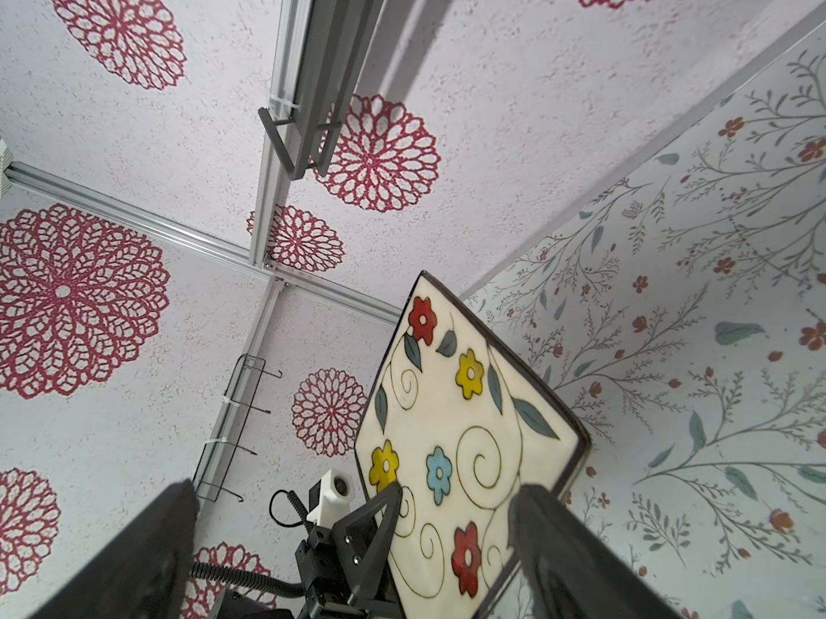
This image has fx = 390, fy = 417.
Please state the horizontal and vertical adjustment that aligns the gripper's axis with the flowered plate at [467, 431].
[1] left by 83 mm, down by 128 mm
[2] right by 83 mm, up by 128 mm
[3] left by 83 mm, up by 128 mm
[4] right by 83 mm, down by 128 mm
4
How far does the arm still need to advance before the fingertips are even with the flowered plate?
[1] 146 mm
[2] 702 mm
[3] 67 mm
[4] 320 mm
1
